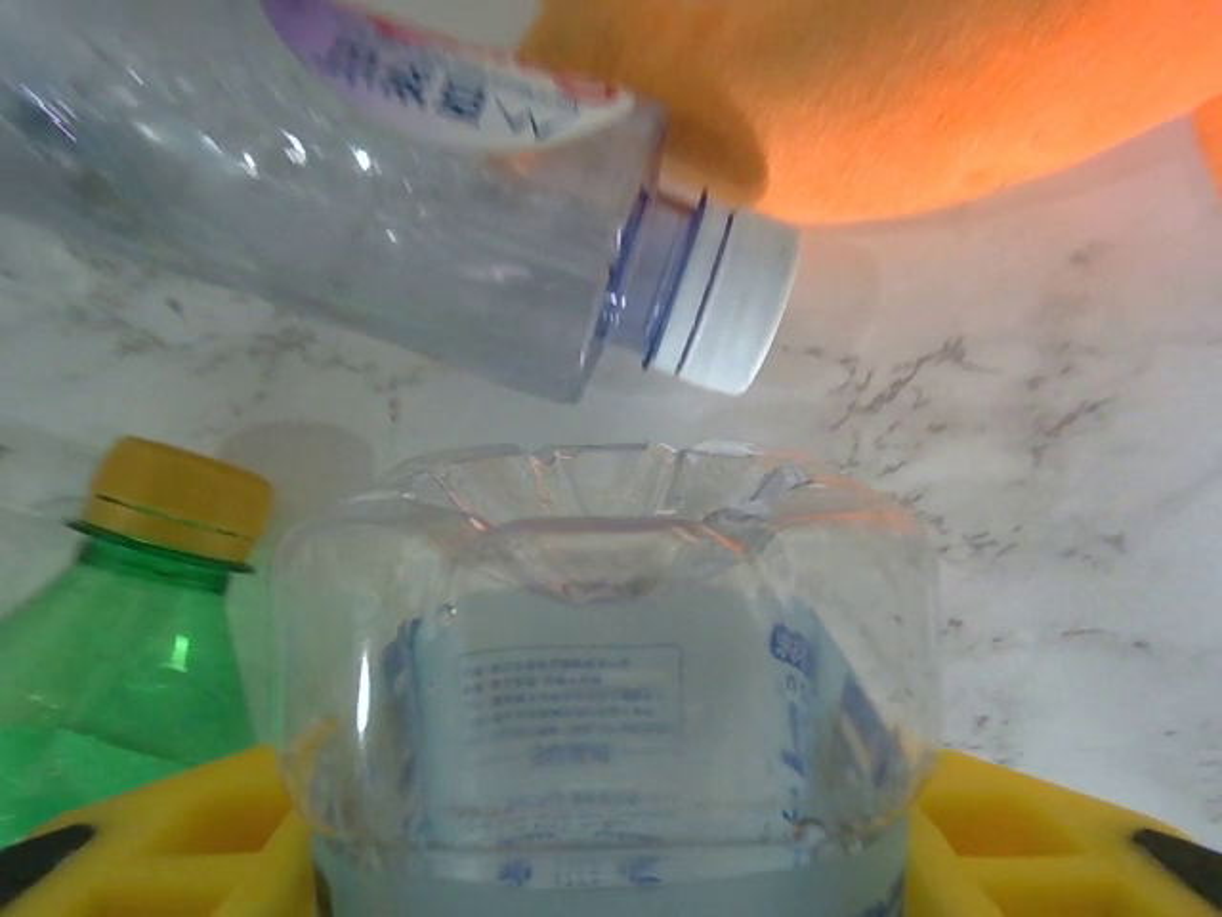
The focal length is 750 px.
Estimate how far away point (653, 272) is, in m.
0.13
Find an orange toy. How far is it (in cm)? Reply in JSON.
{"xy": [821, 109], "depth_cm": 13.4}
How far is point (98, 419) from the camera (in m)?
0.16
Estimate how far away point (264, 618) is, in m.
0.16
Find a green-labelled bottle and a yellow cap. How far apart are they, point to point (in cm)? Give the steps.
Green-labelled bottle: pixel (121, 682), depth ≈ 12.7 cm
Yellow cap: pixel (159, 495), depth ≈ 13.1 cm
Gap across the image ≈ 3.2 cm
Depth gap = 13.1 - 12.7 = 0.4 cm
Straight-line distance = √(gap across the image² + depth gap²) = √(3.2² + 0.4²) = 3.2 cm
